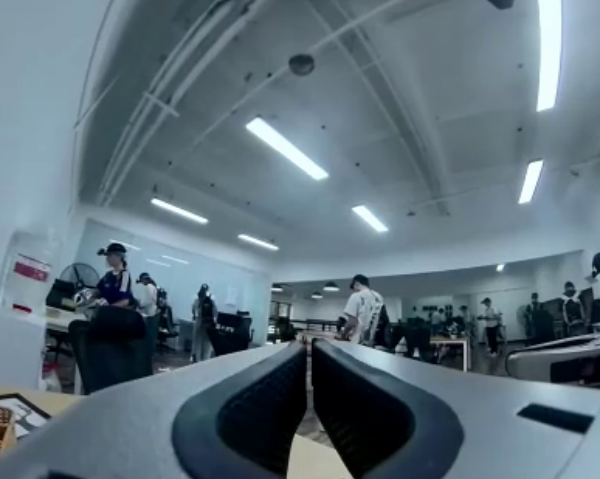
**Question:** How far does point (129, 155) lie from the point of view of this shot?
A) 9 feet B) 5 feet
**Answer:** A)

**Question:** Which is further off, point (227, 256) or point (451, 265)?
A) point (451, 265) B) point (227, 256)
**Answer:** B)

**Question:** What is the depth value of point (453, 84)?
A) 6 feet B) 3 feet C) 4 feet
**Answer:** A)

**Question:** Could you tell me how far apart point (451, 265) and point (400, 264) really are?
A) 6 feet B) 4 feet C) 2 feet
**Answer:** B)

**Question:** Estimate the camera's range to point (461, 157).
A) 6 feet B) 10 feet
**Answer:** B)

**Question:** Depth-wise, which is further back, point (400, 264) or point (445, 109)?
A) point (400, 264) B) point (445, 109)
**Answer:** A)

